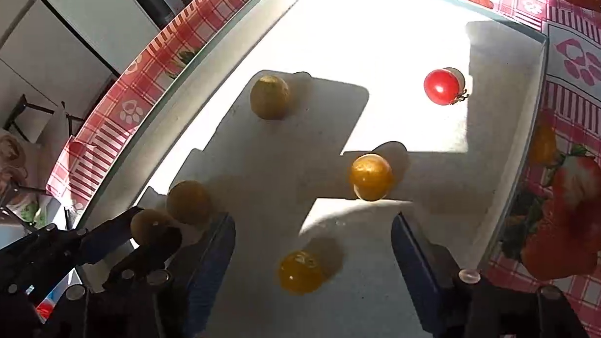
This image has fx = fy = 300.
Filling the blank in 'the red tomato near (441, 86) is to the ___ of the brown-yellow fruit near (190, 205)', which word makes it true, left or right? right
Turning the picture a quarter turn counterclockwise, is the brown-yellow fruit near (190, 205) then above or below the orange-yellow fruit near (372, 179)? below
